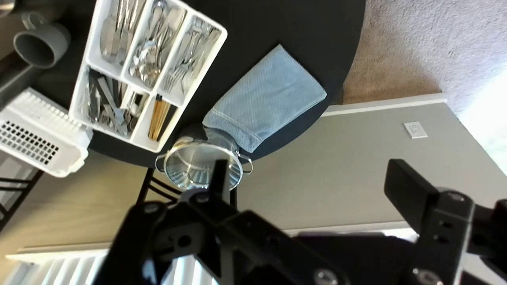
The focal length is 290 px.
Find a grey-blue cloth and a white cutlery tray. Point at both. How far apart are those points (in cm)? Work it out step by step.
Grey-blue cloth: at (277, 91), depth: about 84.4 cm
White cutlery tray: at (113, 70), depth: about 79.0 cm
Gap in the image plane: about 45.2 cm
Depth gap = 84.4 - 79.0 = 5.4 cm
Total distance = sqrt(gap in the image plane^2 + depth gap^2) = sqrt(45.2^2 + 5.4^2) = 45.5 cm
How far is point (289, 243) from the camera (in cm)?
8.3
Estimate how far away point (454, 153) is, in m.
1.394
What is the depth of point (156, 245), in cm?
9.5
